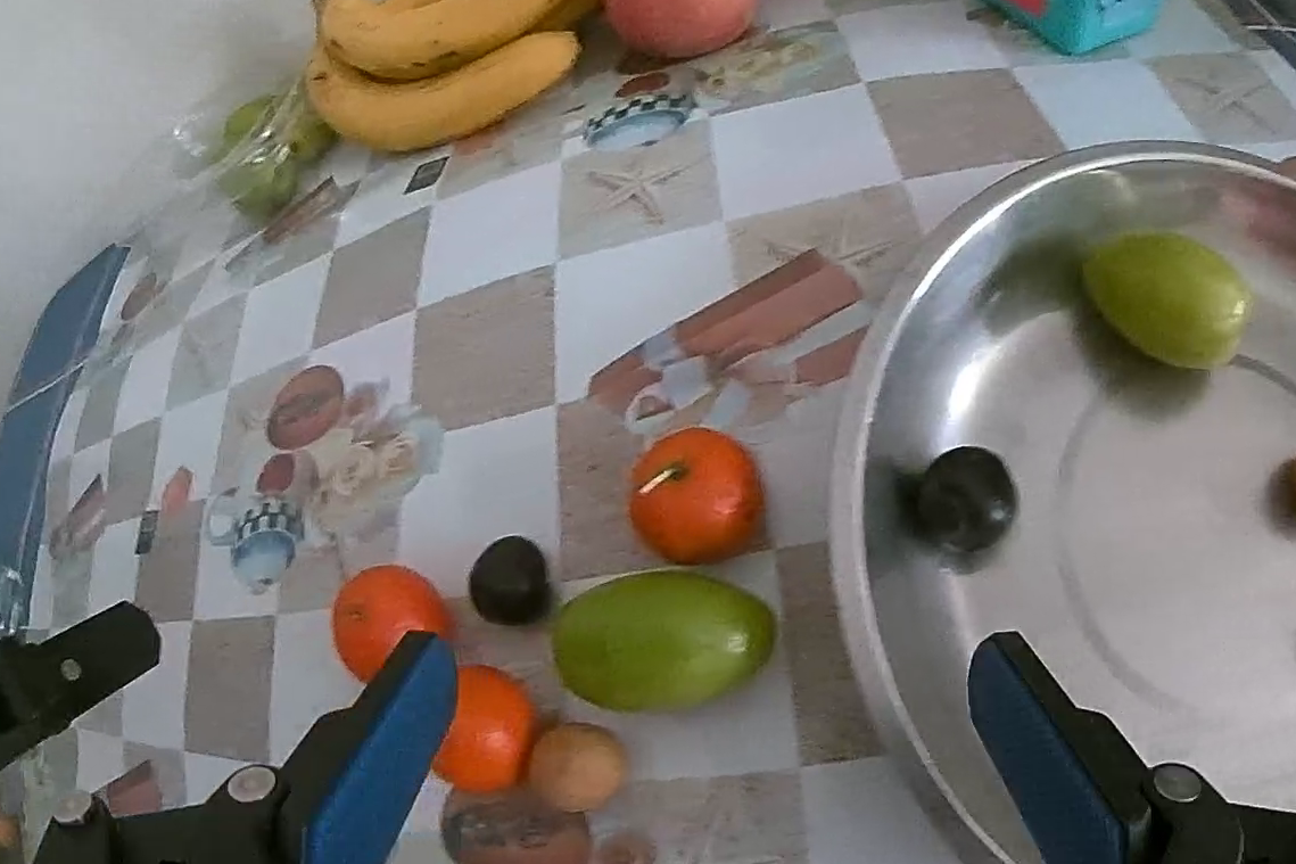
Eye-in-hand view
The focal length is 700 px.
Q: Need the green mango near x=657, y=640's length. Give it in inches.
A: 2.3 inches
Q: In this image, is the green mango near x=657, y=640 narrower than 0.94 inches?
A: nope
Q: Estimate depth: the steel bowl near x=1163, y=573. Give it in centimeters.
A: 16.3 centimeters
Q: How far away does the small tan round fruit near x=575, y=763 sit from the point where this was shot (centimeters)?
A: 16.7 centimeters
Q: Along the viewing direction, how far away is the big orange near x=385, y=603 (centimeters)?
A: 19.1 centimeters
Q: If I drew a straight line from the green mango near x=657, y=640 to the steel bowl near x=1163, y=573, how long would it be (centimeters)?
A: 14.0 centimeters
